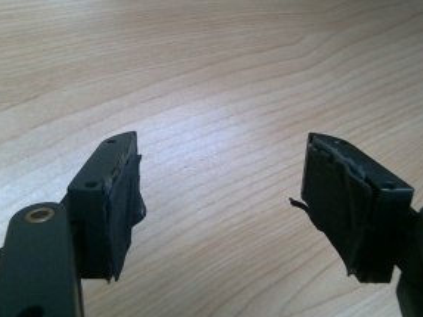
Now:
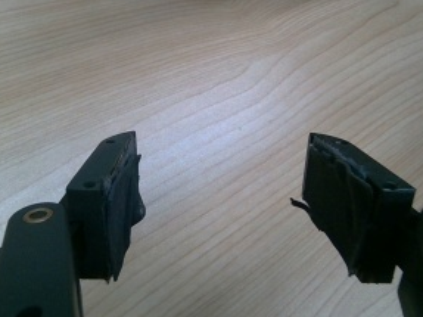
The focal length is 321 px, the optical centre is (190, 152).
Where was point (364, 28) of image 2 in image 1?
[408, 24]
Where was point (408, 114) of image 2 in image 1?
out of view
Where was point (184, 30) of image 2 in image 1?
out of view
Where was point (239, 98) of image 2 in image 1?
[293, 61]
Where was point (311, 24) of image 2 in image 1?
[361, 12]
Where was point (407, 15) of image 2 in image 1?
out of view
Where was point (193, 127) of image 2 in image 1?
[253, 78]
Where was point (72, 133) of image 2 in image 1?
[152, 64]
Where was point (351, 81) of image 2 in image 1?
[392, 66]
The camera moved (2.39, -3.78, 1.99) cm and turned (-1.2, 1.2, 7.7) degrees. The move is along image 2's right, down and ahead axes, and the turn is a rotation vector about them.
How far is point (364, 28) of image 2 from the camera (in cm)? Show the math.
In image 1: (408, 24)
Lens distortion: small
Corrected for the turn = (408, 24) rotated by (1.2, -1.2, -7.7) degrees = (381, -10)
Parallax in y = -10 − 28 = -38 px
Pixels from centre = -10 − 152 = -162 px
Depth = (focal length × move down − pixels from centre × move ahead) ÷ parallax = (321 × (-3.78) − (-162) × 1.99) ÷ (-38) = (-1213.38 − (-322.38)) ÷ (-38) = -891 ÷ (-38) = 23.4 cm
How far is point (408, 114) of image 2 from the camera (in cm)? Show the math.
In image 1: out of view, so can't triangulate
Depth by eye ≈ 20.5 cm
